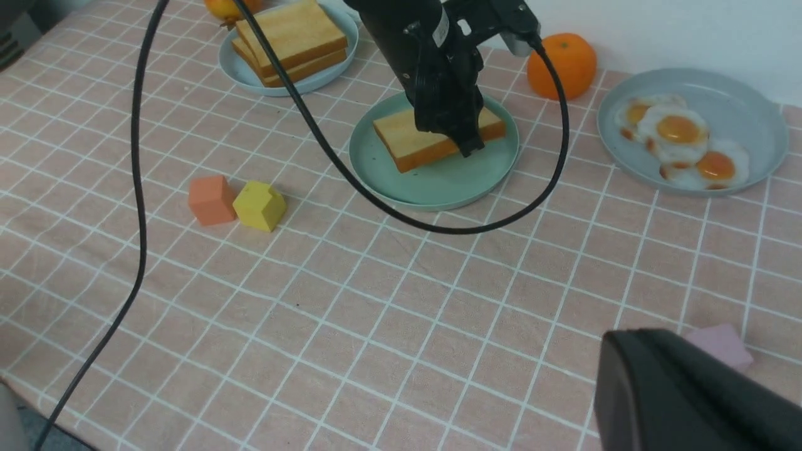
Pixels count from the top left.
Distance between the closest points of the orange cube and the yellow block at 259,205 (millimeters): 11 mm
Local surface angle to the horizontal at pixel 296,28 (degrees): 2°
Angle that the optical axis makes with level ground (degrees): 51°
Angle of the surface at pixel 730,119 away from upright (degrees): 88°
